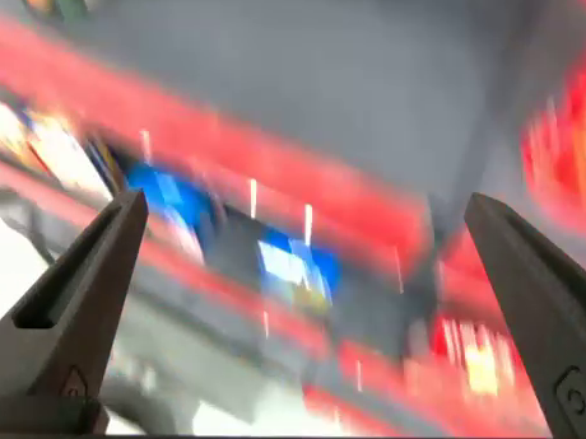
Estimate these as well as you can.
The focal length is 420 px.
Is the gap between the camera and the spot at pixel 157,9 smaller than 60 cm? Yes.
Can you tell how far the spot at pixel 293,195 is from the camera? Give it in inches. 10.1 in.
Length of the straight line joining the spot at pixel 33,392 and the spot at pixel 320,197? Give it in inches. 7.9 in.
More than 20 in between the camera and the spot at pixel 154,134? No.
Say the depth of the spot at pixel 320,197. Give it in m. 0.251 m.
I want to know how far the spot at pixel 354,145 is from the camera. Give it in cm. 24.7 cm.
